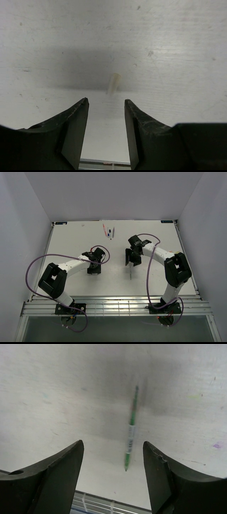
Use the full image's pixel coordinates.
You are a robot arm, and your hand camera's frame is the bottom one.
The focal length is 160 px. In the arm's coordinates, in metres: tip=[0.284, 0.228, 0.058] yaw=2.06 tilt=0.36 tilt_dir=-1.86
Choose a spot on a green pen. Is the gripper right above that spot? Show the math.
Green pen: at (130, 429)
Going straight down, the gripper lands at: (124, 418)
Offset right in the image ≈ 0.008 m
Offset up in the image ≈ -0.015 m
Image right, in the arm's axes = (cos(yaw), sin(yaw)) = (cos(2.06), sin(2.06)) = (-0.470, 0.883)
Image up, in the arm's axes = (-sin(yaw), cos(yaw)) = (-0.883, -0.470)
Move = offset right · image right + offset up · image up = 0.008 · (-0.470, 0.883) + (-0.015) · (-0.883, -0.470) = (0.009, 0.014) m
Goal = tip + move = (0.284, 0.228) + (0.009, 0.014) = (0.293, 0.242) m
Length of the move = √(0.009² + 0.014²) = 0.017 m
Lined up (within 0.02 m)? 0.017 < 0.02, so yes
